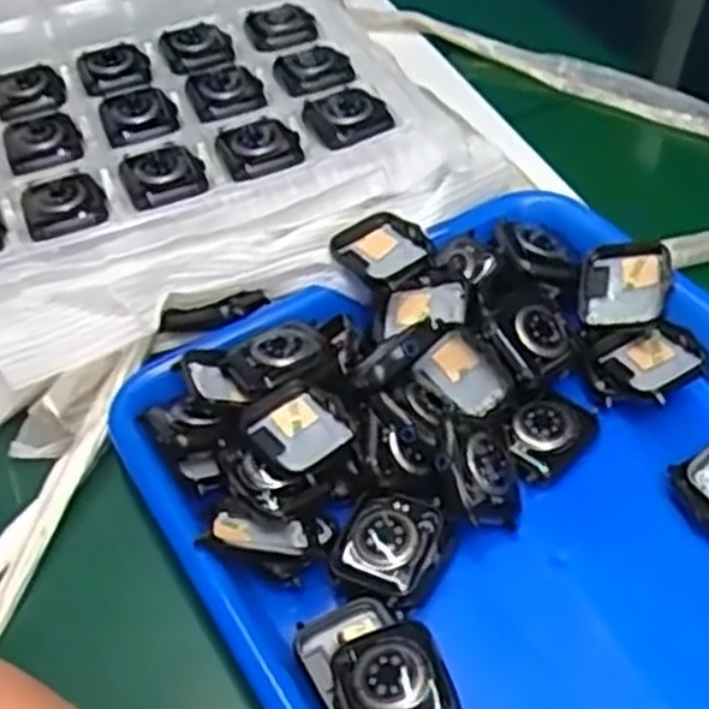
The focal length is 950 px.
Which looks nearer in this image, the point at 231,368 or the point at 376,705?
the point at 376,705

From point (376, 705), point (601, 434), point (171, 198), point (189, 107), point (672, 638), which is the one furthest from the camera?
point (189, 107)

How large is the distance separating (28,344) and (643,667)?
28.7cm

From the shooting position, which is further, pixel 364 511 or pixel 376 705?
pixel 364 511

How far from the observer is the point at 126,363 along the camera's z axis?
0.42 meters

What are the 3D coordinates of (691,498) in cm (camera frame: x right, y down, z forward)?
(13.1, 5.6, 37.1)

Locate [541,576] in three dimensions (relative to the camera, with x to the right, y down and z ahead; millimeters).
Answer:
(72, 86, 364)

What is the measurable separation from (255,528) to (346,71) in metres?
0.27

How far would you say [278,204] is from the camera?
0.45 meters

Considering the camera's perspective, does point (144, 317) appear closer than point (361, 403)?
No

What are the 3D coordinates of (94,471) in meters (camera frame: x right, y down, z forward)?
(-0.117, 0.053, 0.419)

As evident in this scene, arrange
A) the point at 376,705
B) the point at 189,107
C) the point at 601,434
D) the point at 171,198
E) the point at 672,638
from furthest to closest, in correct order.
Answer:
the point at 189,107
the point at 171,198
the point at 601,434
the point at 672,638
the point at 376,705

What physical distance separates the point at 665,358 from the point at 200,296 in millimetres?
212

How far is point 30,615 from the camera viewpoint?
377 millimetres

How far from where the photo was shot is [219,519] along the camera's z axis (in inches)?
14.70

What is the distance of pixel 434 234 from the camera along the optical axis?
0.46m

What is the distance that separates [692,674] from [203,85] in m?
0.36

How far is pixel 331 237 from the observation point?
1.494ft

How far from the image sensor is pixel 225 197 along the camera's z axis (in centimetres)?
45.6

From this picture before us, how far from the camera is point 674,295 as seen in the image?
1.354 feet

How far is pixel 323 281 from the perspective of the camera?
1.471ft

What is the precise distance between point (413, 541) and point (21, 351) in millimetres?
196

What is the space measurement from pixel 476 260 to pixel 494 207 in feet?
0.15
